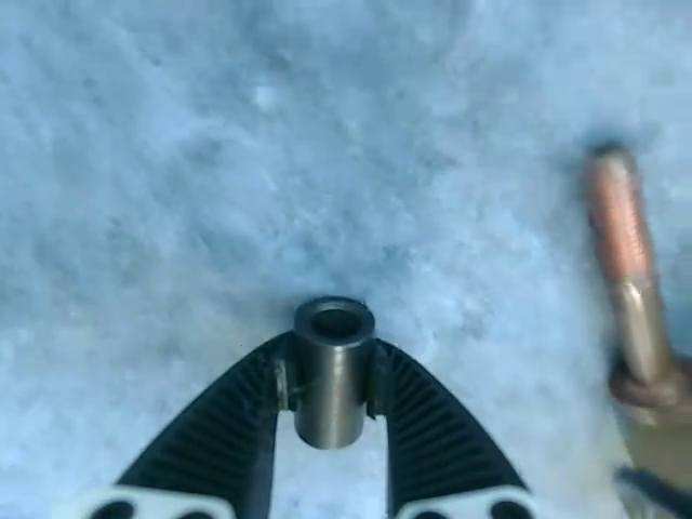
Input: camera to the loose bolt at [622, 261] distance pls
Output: 9.8cm from the camera.
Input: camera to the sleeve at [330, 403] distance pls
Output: 11.2cm from the camera.
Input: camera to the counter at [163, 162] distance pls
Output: 9.5cm from the camera.
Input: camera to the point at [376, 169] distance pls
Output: 9.4cm from the camera.
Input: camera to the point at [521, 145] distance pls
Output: 9.0cm from the camera.
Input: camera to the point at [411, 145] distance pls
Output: 9.1cm from the camera.
